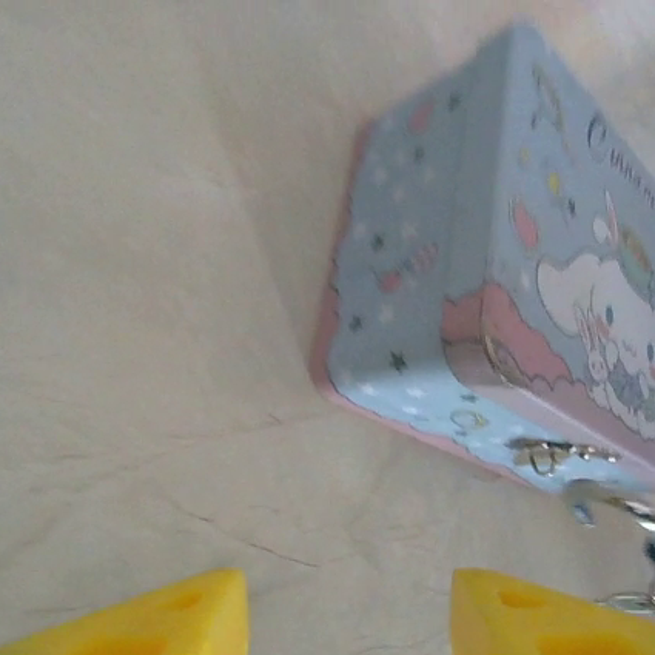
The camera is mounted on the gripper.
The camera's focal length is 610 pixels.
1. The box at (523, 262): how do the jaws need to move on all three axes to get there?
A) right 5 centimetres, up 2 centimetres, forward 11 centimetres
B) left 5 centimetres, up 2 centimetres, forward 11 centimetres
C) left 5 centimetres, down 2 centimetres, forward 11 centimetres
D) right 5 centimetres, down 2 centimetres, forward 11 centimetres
A) right 5 centimetres, up 2 centimetres, forward 11 centimetres
